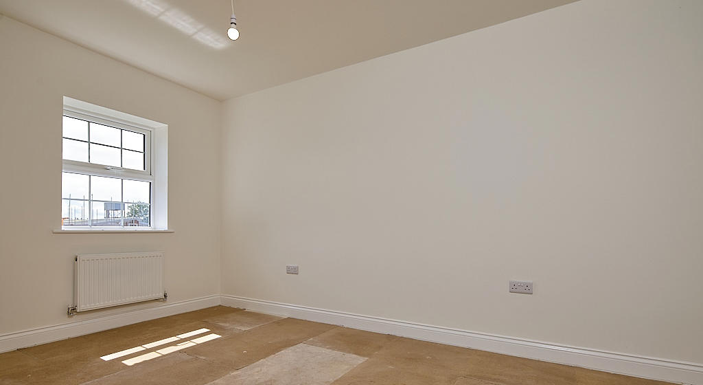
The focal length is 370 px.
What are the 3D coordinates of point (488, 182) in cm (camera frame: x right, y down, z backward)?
(114, -8, -311)

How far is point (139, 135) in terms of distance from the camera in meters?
4.34

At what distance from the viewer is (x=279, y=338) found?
3.37 meters

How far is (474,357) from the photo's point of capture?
286 centimetres

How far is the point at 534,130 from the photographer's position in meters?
2.95

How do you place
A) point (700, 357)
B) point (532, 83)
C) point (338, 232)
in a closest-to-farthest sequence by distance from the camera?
point (700, 357) → point (532, 83) → point (338, 232)

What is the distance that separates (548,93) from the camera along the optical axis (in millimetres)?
2914

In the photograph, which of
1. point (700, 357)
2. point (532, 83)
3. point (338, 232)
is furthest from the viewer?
point (338, 232)

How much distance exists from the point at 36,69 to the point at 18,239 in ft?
4.81

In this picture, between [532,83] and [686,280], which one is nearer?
[686,280]

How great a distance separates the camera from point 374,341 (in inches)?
129

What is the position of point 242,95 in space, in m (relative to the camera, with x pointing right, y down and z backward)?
(-1.40, -1.25, -4.82)

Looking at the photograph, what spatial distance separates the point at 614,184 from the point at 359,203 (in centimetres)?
213

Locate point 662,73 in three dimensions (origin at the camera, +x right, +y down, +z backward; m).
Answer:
(2.13, -0.81, -2.55)

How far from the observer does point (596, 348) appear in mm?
2643

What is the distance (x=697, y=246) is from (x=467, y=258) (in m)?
1.48

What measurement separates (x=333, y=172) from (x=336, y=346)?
5.67 feet

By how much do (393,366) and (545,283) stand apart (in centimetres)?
131

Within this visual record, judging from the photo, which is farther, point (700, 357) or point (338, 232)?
point (338, 232)

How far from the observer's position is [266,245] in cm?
450

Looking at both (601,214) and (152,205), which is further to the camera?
(152,205)

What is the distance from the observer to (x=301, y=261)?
13.7ft

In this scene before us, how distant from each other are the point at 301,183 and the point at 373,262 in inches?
49.3
